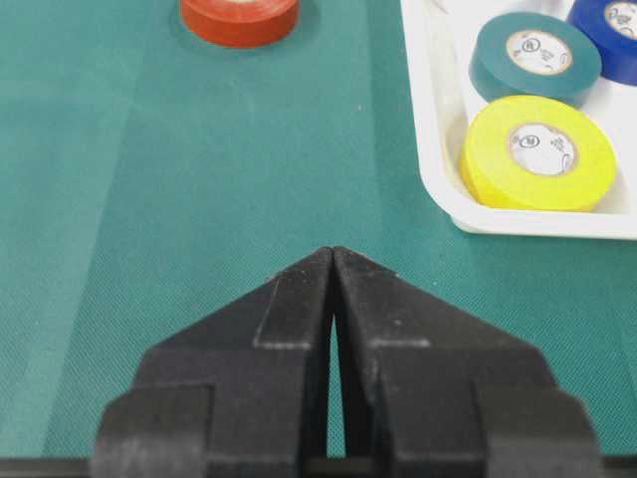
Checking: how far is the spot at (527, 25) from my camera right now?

36.2 cm

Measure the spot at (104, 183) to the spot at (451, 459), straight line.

29.1 cm

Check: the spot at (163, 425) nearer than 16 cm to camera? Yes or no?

Yes

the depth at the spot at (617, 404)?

26.9 cm

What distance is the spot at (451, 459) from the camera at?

7.6 cm

